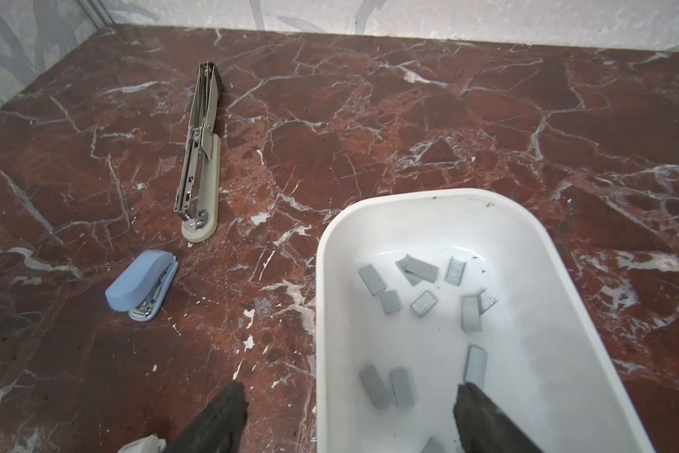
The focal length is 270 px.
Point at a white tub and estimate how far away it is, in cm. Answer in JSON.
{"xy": [430, 194], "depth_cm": 21.3}
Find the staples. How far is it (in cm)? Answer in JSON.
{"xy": [421, 270], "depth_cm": 24.5}
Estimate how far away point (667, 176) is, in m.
0.28
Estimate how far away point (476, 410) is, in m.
0.08
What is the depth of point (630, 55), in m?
0.37
